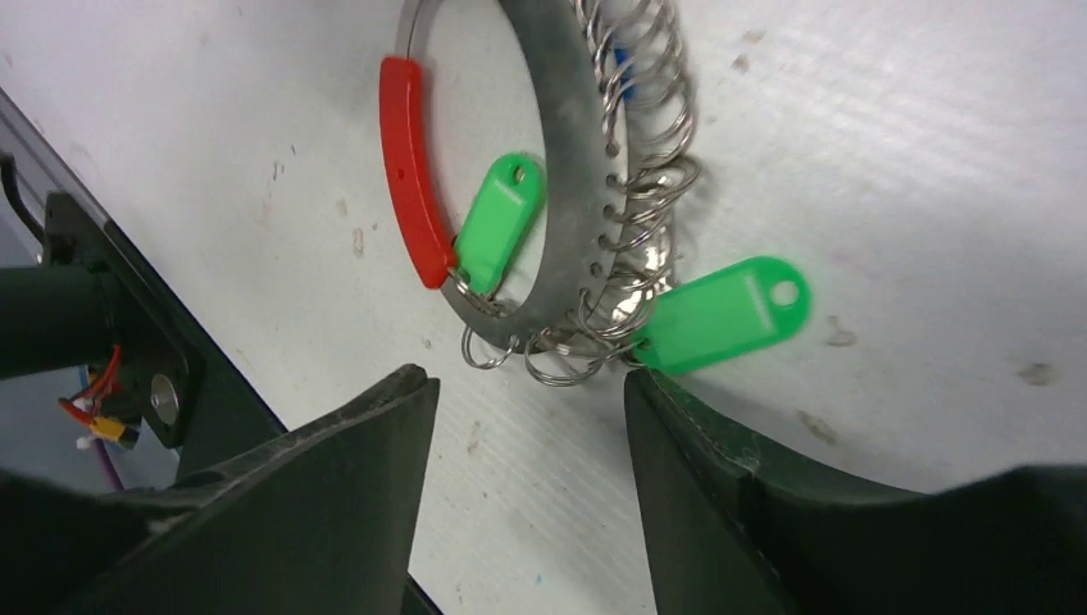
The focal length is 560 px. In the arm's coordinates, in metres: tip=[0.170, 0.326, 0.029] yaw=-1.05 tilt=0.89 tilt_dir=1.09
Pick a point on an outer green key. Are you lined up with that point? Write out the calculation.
Outer green key: at (733, 313)
Spot straight below the gripper: (576, 355)
Error right in the image ≈ 0.047 m
Error up in the image ≈ 0.017 m
Image right, in the arm's axes = (cos(yaw), sin(yaw)) = (cos(-1.05), sin(-1.05)) = (0.498, -0.867)
Image up, in the arm's axes = (-sin(yaw), cos(yaw)) = (0.867, 0.498)
Move = error right · image right + error up · image up = 0.047 · (0.498, -0.867) + 0.017 · (0.867, 0.498) = (0.038, -0.032) m
Goal = tip + move = (0.170, 0.326) + (0.038, -0.032) = (0.208, 0.294) m
Length of the move = √(0.038² + (-0.032)²) = 0.050 m
Lined up (within 0.02 m)? 0.050 ≥ 0.02, so no
